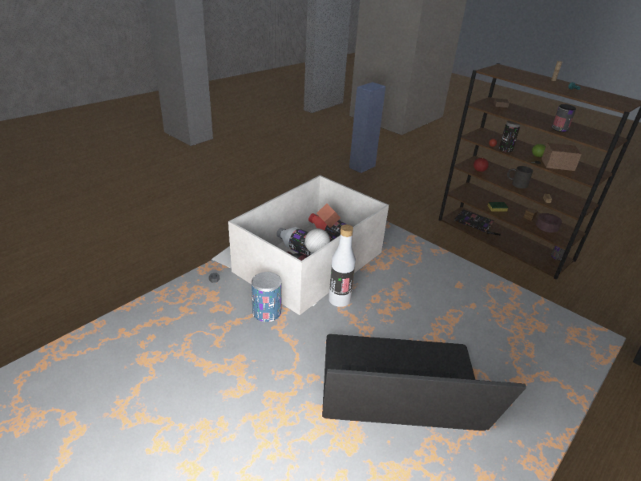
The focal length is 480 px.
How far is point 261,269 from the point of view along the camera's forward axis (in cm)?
126.2

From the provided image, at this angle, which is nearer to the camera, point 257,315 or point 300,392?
point 300,392

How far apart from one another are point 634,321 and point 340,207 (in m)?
1.649

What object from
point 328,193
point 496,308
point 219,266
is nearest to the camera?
point 496,308

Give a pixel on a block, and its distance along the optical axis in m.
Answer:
(328, 215), 1.408 m

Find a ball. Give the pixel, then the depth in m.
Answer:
[316,240], 1.223 m

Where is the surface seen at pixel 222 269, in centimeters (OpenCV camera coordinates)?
(-28.1, 8.4, 137.1)

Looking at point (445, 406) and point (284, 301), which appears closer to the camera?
point (445, 406)

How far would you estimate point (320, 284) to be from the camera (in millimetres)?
1254

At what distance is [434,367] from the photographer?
43.38 inches

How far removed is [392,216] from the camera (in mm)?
2887

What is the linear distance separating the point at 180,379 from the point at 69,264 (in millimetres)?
1607

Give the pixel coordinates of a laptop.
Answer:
[407, 390]

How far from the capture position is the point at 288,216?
1466 mm

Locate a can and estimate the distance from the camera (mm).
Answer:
(266, 296), 1154 mm

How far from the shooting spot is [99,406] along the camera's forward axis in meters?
0.984

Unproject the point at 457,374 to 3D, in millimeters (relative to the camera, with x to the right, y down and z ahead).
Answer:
(310, 305, 1087)

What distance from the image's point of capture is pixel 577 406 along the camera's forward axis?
3.444 feet

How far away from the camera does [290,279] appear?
119.6 cm

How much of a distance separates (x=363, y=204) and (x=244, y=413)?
2.326 feet

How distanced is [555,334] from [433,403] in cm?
51.9
